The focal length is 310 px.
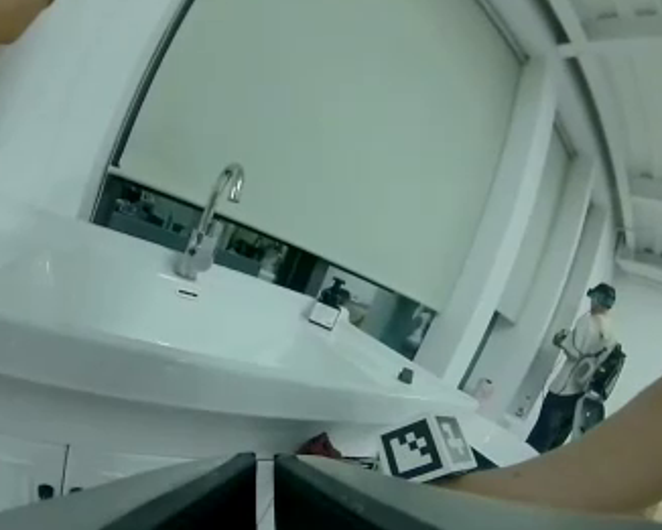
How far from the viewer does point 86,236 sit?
494mm

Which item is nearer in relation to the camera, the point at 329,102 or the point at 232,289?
the point at 232,289

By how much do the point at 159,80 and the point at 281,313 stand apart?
71.5 cm

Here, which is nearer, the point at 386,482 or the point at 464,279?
the point at 386,482

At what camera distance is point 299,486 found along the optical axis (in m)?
0.081

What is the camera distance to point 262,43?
2.726 feet

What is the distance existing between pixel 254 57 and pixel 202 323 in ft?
2.599

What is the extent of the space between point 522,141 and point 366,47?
990mm

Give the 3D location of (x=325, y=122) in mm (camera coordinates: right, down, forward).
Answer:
(-5, -470, 995)

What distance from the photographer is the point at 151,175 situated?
73.4 cm

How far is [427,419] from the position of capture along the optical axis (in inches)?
11.29

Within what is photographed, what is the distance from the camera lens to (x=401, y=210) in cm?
124.3

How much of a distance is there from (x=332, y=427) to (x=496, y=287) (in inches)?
55.20

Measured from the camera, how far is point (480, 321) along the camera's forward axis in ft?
4.903

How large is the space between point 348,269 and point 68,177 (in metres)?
0.928

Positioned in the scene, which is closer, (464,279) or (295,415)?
(295,415)

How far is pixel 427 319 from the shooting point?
1623 millimetres

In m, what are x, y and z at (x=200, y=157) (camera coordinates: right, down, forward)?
(-0.355, -0.314, 0.799)

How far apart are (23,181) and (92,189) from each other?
0.166m

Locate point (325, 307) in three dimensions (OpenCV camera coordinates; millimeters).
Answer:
(-11, 110, 798)

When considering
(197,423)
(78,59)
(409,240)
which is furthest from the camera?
(409,240)

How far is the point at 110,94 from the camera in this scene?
19.75 inches

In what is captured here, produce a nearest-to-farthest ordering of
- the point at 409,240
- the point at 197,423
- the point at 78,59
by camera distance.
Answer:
the point at 197,423 → the point at 78,59 → the point at 409,240
